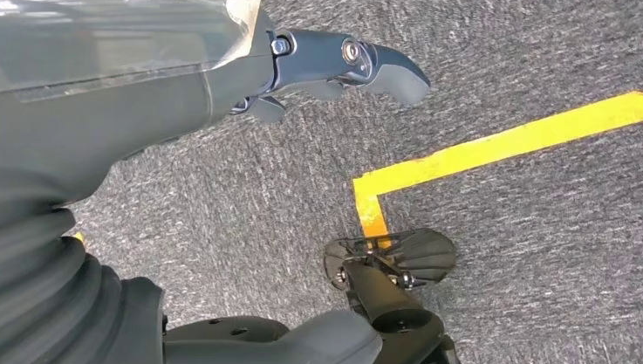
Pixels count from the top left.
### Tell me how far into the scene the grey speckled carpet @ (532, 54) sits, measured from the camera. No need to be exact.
about 17 inches

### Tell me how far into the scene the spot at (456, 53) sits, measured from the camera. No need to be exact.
about 19 inches

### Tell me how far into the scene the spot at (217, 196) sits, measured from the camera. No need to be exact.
about 25 inches

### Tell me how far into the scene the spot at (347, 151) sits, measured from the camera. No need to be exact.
about 21 inches

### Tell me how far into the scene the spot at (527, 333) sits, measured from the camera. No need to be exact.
about 19 inches

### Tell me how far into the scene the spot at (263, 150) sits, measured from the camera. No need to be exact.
about 23 inches

